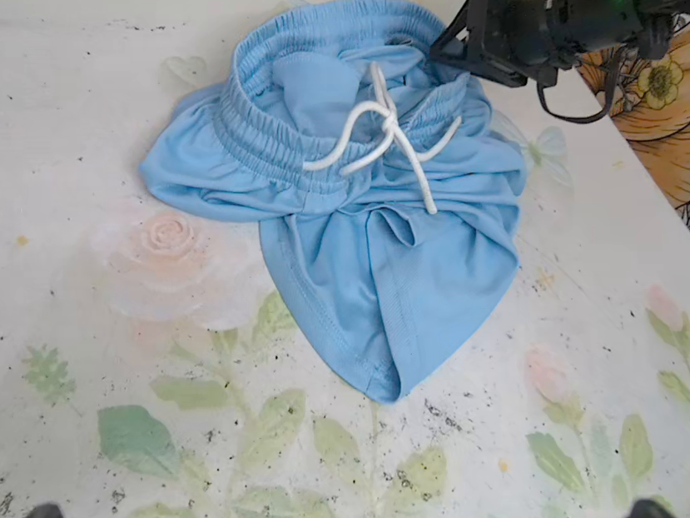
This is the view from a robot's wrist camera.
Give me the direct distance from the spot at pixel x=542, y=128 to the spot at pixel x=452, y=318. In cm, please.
Close to 29.7 cm.
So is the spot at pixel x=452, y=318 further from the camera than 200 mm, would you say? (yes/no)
Yes
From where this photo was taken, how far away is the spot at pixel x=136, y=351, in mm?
About 346 mm from the camera.
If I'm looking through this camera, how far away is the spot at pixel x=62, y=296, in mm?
Somewhere near 345 mm.
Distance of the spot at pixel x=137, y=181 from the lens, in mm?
That's 404 mm.
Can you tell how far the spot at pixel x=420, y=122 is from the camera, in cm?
Estimated at 47.9 cm.
